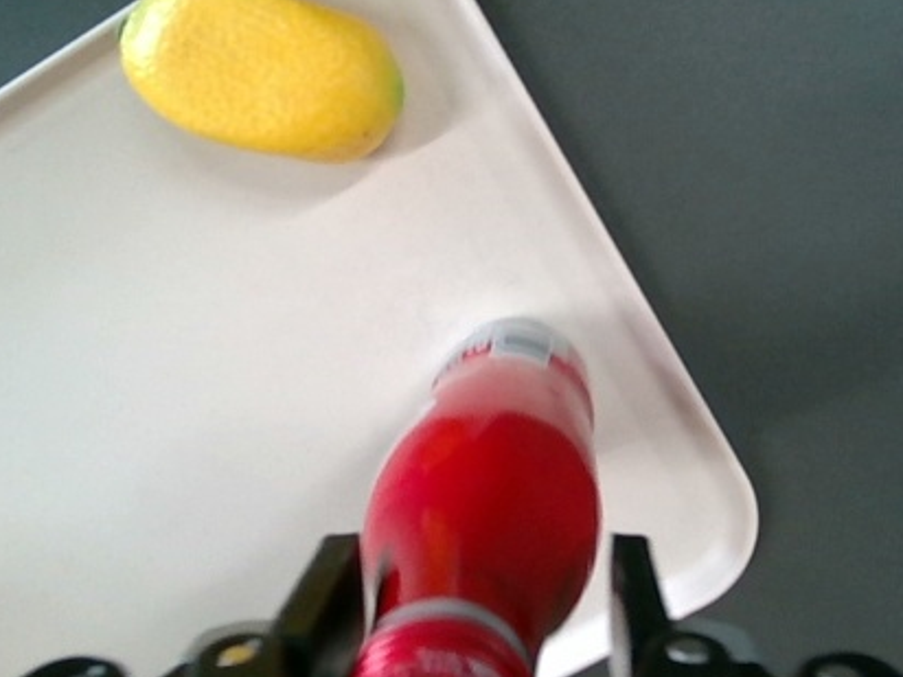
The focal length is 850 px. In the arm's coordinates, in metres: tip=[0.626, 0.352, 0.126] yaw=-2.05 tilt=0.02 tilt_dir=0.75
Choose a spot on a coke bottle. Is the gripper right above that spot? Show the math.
Coke bottle: at (481, 518)
Spot straight below the gripper: (474, 578)
Offset right in the image ≈ 0.002 m
Offset up in the image ≈ 0.013 m
Image right, in the arm's axes = (cos(yaw), sin(yaw)) = (cos(-2.05), sin(-2.05)) = (-0.461, -0.887)
Image up, in the arm's axes = (-sin(yaw), cos(yaw)) = (0.887, -0.461)
Move = offset right · image right + offset up · image up = 0.002 · (-0.461, -0.887) + 0.013 · (0.887, -0.461) = (0.011, -0.008) m
Goal = tip + move = (0.626, 0.352) + (0.011, -0.008) = (0.637, 0.344) m
Distance to move = √(0.011² + (-0.008)²) = 0.014 m
Lined up (within 0.02 m)? 0.014 < 0.02, so yes
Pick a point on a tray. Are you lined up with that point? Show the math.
Tray: at (79, 397)
Spot straight below the gripper: (474, 578)
Offset right in the image ≈ -0.148 m
Offset up in the image ≈ 0.002 m
Image right, in the arm's axes = (cos(yaw), sin(yaw)) = (cos(-2.05), sin(-2.05)) = (-0.461, -0.887)
Image up, in the arm's axes = (-sin(yaw), cos(yaw)) = (0.887, -0.461)
Move = offset right · image right + offset up · image up = -0.148 · (-0.461, -0.887) + 0.002 · (0.887, -0.461) = (0.070, 0.130) m
Goal = tip + move = (0.626, 0.352) + (0.070, 0.130) = (0.696, 0.482) m
Distance to move = √(0.070² + 0.130²) = 0.148 m
Lined up (within 0.02 m)? 0.148 ≥ 0.02, so no
